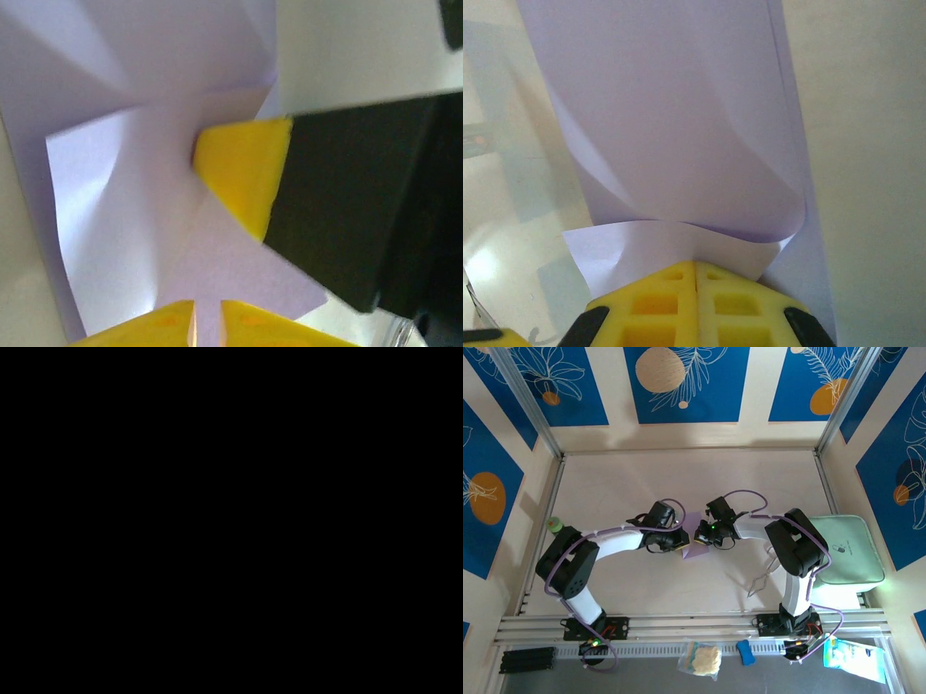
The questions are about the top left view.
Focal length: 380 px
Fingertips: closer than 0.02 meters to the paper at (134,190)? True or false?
false
